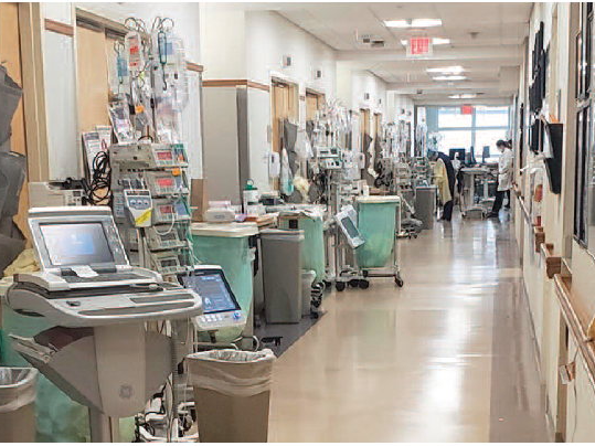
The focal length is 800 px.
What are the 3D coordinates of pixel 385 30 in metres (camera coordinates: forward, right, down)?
(10.63, 1.17, -2.54)

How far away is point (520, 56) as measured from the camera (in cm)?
1345

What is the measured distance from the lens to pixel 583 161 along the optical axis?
3.25 metres

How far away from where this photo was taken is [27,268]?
3.98 m

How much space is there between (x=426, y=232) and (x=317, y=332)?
306 inches

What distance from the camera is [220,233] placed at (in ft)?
17.7

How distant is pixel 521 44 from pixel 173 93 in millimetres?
8740

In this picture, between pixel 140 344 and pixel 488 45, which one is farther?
pixel 488 45

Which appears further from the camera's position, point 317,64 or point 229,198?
point 317,64

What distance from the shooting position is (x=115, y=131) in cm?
534

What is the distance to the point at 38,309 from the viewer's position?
9.82 ft

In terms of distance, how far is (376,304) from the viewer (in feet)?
24.7

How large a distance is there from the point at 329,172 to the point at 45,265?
560 centimetres

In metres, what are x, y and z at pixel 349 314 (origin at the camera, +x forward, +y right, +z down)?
(7.09, 0.46, 0.80)

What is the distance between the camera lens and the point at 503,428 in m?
4.15

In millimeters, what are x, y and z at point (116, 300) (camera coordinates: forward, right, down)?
(3057, -692, 297)

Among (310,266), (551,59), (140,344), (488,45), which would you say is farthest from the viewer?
(488,45)

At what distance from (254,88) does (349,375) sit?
429 cm

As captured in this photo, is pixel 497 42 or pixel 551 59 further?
pixel 497 42

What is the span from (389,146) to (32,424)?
46.6 ft

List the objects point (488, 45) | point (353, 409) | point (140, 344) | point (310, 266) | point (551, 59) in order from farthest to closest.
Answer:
point (488, 45) → point (310, 266) → point (551, 59) → point (353, 409) → point (140, 344)

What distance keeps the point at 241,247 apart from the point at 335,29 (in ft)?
19.4

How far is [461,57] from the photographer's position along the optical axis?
1303cm
